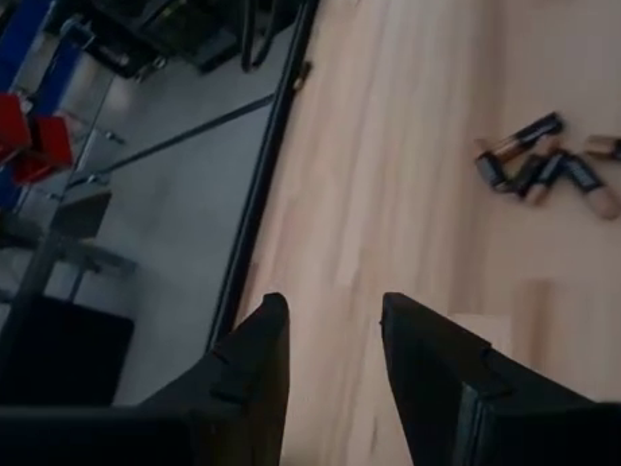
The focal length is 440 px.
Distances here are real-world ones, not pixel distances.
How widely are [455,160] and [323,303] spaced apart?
172 millimetres

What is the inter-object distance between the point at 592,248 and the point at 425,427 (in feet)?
0.84

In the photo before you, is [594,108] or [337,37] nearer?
[594,108]

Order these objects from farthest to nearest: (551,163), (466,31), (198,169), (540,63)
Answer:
1. (198,169)
2. (466,31)
3. (540,63)
4. (551,163)

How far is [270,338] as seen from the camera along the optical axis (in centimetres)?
7.9

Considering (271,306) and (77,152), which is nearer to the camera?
(271,306)

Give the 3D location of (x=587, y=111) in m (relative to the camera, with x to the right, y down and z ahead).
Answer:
(0.196, -0.086, 0.317)

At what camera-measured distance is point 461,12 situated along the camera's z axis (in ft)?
1.44

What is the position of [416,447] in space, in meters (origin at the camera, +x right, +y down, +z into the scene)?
(0.020, 0.042, 0.084)

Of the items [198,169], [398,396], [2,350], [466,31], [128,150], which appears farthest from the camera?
[128,150]

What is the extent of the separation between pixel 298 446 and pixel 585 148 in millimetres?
315

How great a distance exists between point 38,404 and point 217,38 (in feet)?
7.66

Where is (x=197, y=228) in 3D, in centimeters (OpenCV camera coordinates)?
(-61.6, -2.5, 233.5)

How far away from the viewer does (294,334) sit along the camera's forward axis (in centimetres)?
42.1

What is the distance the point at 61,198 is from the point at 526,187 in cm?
499.3

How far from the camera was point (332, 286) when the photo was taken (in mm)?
413

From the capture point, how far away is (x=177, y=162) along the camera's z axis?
2849 mm

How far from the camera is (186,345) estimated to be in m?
1.98

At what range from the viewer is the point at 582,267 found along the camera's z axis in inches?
11.05

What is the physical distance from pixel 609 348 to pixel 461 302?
0.09 meters

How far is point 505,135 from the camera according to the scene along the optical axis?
0.35 metres

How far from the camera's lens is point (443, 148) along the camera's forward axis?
0.39m
